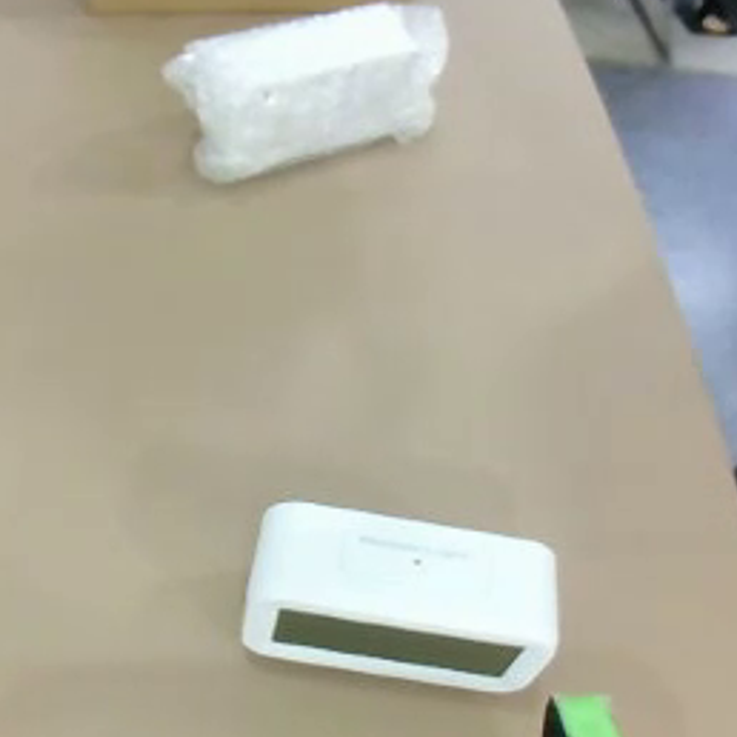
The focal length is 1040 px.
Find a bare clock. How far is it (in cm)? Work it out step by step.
Pixel: (404, 589)
Edge pixels: (249, 574), (559, 624)
Size in pixels = √((559 - 249)² + (624 - 574)²) = 314 px
True size ≈ 13.5 cm
Depth = focal length × true size / size in pixels = 1040 × 13.5 / 314 = 44.7 cm
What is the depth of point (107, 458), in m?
0.53
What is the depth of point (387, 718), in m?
0.47
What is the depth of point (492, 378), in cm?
57.6
